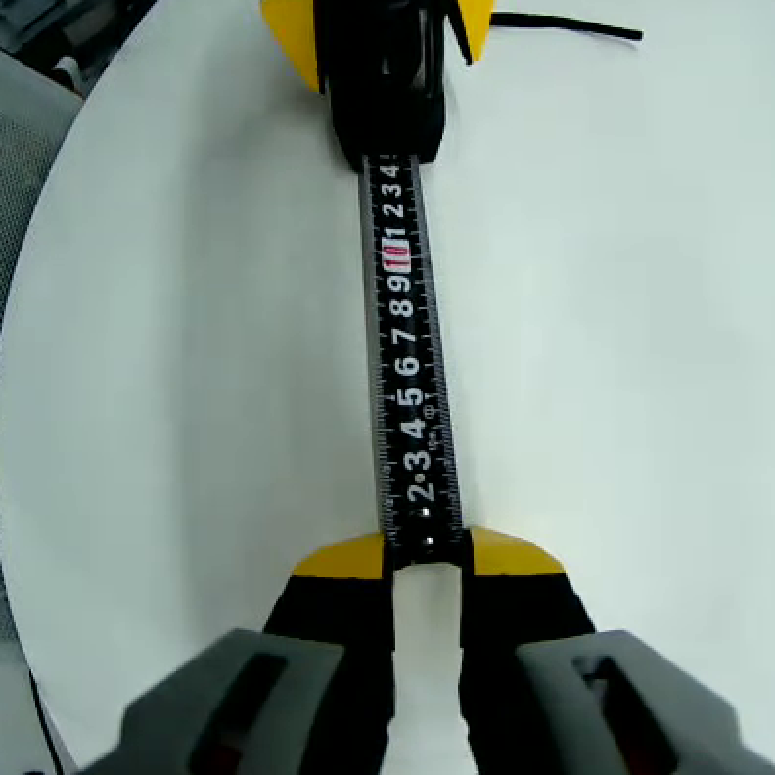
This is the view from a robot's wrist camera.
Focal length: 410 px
> Quick one: is the black white-numbered blade under 0.04 m wide? Write 1 for yes and 0 for no.
1
> Estimate the camera's range to the black white-numbered blade. Report lengths in meters.
0.112
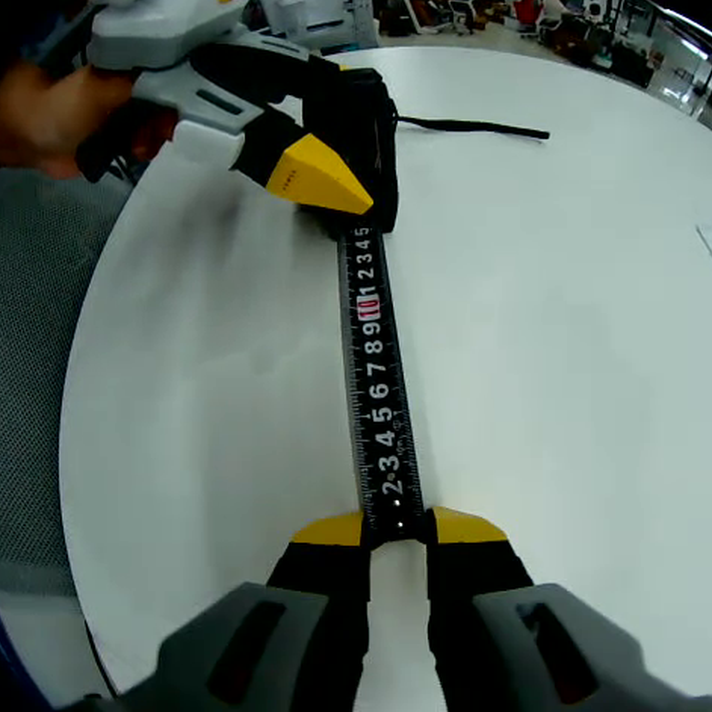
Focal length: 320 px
> Quick one: is the tape measure at (386, 461) under 0.009 m wide? Write 1 for yes and 0 for no.
0
> Estimate the camera's range to the tape measure at (386, 461). Report lengths in meters.
0.112
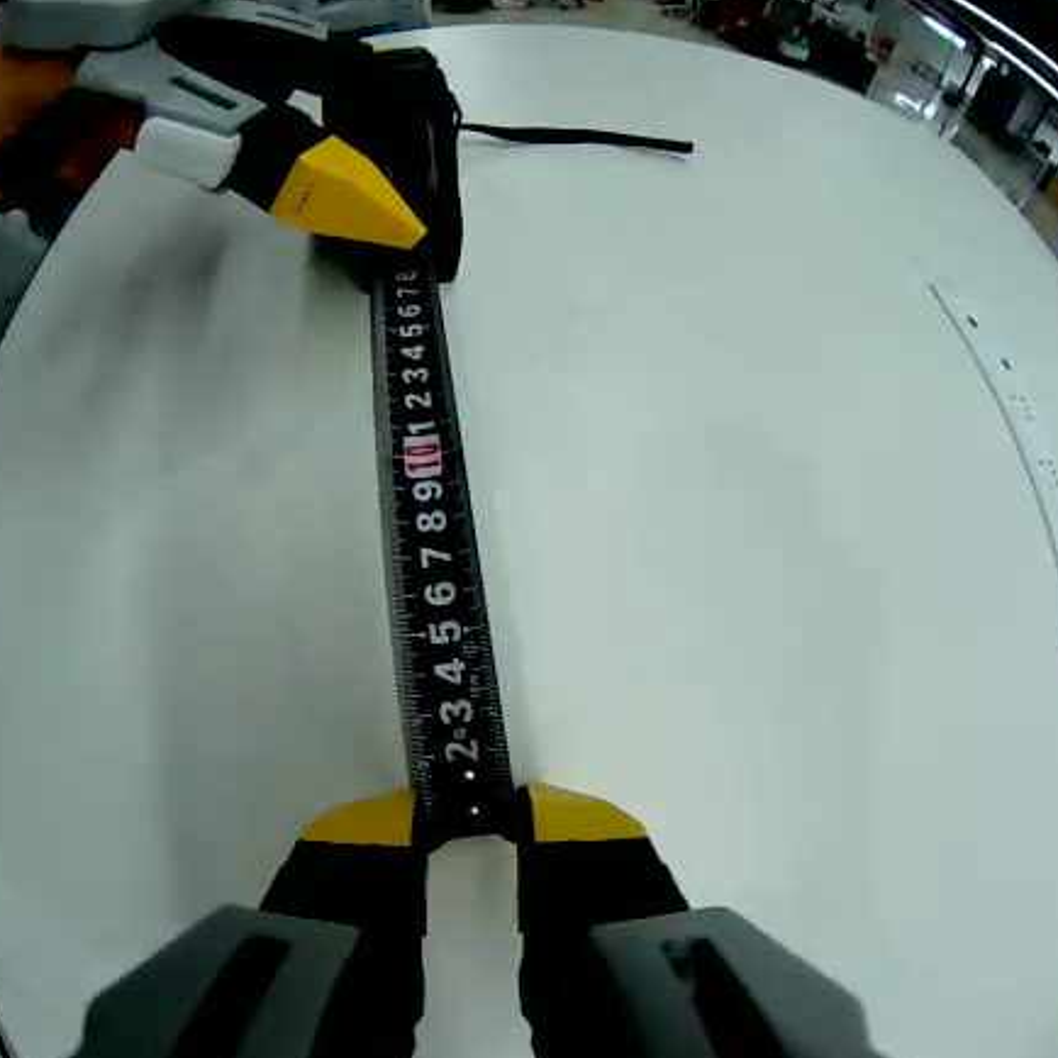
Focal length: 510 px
> Estimate the camera's range to the tape measure at (452, 710). Report lengths in meters.
0.109
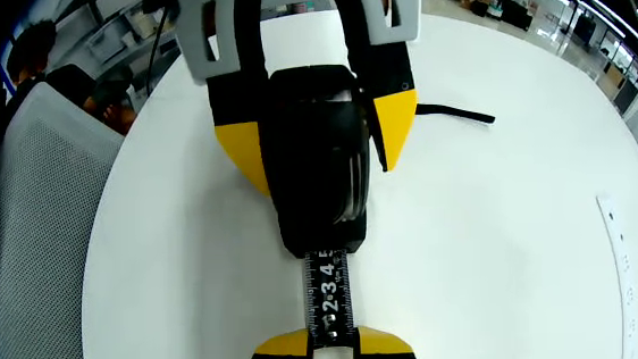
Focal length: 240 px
> Estimate the camera's range to the tape measure. Report lengths in meters.
0.111
